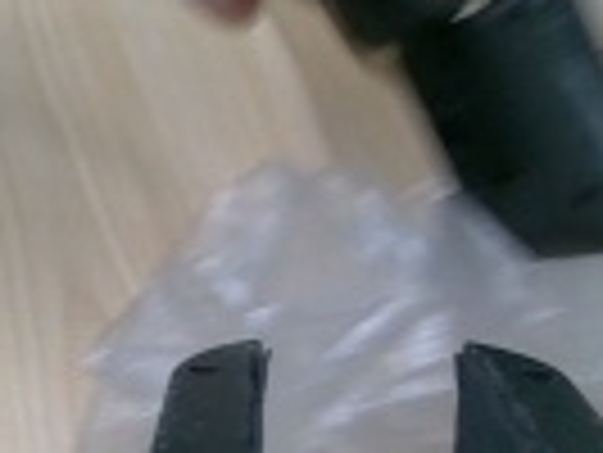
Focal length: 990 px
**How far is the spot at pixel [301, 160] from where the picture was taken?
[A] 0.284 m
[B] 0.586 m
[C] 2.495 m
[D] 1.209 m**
A

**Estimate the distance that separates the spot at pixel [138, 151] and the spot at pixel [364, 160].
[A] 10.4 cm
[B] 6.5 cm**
B

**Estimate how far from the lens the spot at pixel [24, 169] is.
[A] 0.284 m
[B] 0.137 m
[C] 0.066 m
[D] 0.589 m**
A

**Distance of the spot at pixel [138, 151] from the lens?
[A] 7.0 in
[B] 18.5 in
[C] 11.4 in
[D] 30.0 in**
C

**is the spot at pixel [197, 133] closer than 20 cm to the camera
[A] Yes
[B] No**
B

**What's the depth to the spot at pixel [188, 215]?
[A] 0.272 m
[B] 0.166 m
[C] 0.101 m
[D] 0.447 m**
A

